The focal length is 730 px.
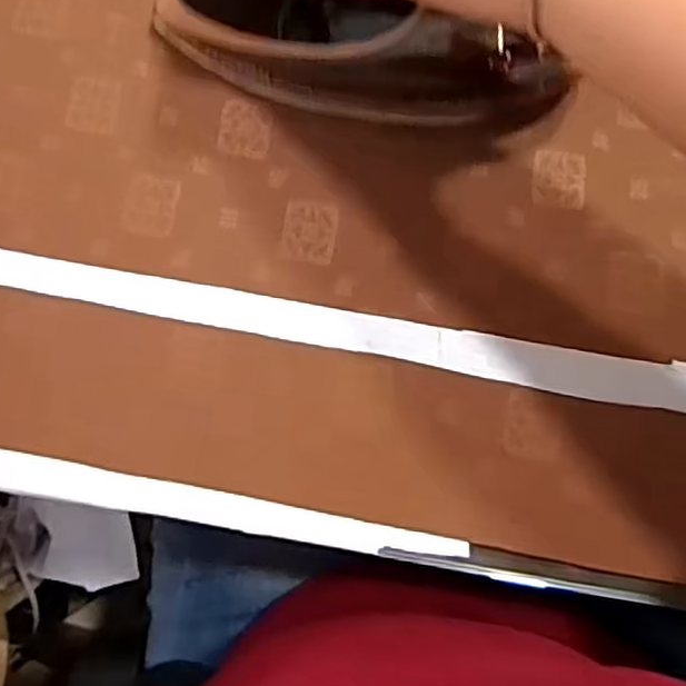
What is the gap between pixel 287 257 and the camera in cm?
40.3

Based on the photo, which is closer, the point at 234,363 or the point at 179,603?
the point at 234,363

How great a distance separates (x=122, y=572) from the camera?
0.779 meters

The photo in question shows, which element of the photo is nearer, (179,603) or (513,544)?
(513,544)

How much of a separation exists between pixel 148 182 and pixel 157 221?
2.3cm

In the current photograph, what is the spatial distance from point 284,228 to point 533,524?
0.201 metres

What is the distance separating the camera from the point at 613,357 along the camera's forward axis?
0.400 metres

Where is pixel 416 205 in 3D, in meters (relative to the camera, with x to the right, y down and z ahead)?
(0.042, -0.080, 0.401)

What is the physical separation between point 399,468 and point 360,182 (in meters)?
0.153

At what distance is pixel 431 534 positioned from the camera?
39.5 cm

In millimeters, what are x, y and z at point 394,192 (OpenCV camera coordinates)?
(29, -87, 401)

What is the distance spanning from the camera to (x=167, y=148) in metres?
0.405

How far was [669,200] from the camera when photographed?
0.398 metres

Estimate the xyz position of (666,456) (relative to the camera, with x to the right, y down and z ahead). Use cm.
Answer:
(17.1, 5.5, 40.1)

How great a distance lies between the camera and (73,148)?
1.330ft

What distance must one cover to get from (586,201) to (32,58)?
1.103 feet

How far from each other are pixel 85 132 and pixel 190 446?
18.6 cm

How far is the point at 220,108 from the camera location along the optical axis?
40.5 cm

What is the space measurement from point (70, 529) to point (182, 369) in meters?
0.448

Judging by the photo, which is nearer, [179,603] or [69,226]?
[69,226]

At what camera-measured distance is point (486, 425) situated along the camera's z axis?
0.395 meters
